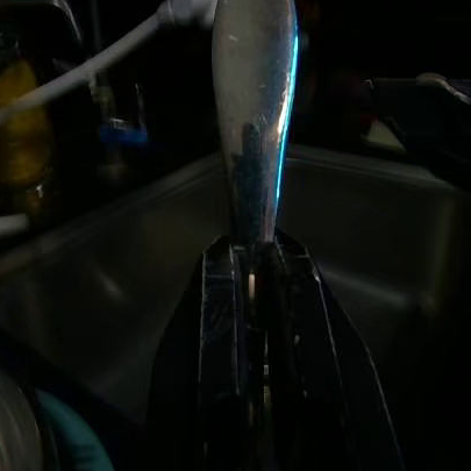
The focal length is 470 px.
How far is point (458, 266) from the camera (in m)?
0.57
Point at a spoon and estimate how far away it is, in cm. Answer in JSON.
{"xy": [252, 93], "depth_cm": 10.2}
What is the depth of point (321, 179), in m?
0.69
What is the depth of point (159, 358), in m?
0.07
